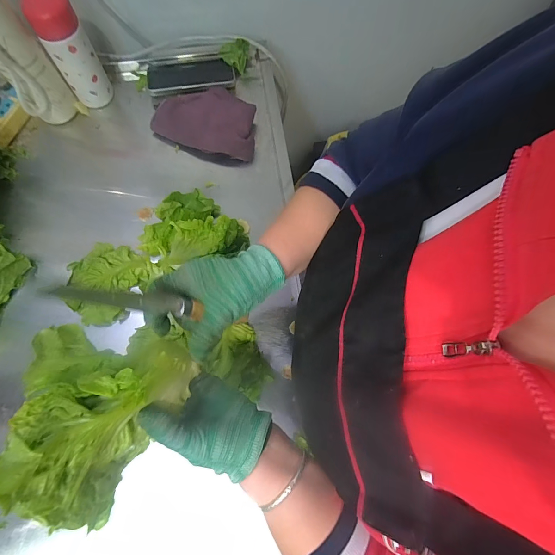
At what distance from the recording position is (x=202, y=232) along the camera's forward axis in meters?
0.463

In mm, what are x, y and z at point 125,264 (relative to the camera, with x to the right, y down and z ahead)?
(-239, -20, 469)

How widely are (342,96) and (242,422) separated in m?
0.813

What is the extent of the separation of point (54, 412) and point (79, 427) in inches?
1.13

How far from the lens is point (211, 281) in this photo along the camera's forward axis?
0.275 meters

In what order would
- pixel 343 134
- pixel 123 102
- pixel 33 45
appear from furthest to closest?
pixel 343 134 > pixel 123 102 > pixel 33 45

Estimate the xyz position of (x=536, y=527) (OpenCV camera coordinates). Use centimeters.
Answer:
(10.7, 10.5, 13.5)

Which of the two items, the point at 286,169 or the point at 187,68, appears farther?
the point at 187,68

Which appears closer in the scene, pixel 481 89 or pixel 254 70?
pixel 481 89

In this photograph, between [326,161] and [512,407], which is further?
[326,161]

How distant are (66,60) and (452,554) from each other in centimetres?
71.9

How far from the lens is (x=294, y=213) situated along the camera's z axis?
320 mm

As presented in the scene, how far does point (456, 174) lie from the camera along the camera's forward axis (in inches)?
8.32

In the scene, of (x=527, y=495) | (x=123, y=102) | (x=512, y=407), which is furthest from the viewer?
(x=123, y=102)

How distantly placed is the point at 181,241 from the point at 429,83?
0.342m

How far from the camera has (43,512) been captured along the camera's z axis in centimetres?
18.3

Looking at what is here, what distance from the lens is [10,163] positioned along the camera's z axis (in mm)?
520

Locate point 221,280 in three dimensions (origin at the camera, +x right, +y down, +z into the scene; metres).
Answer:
(-0.051, 0.003, 0.277)

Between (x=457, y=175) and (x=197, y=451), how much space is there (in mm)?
281

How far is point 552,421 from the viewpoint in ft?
0.425

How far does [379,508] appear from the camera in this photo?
204mm

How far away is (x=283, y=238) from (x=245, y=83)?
0.478 meters

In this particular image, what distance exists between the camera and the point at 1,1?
1.271 feet
